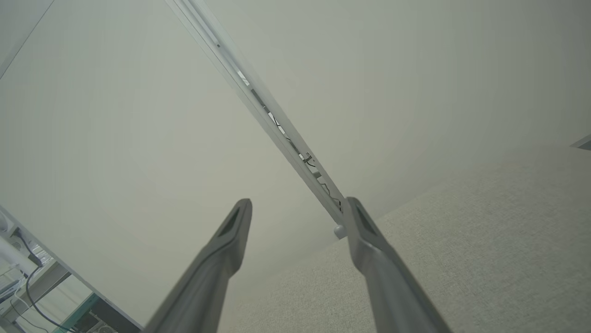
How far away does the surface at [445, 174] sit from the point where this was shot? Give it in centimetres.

The depth is 65 cm.

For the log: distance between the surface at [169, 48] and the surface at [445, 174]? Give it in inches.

Around 34 in.

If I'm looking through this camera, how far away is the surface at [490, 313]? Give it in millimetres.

It's about 194 mm away.

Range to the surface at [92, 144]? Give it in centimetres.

Estimated at 71 cm.

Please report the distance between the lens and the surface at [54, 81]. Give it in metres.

It's 0.65 m away.

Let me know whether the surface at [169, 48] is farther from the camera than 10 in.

Yes.

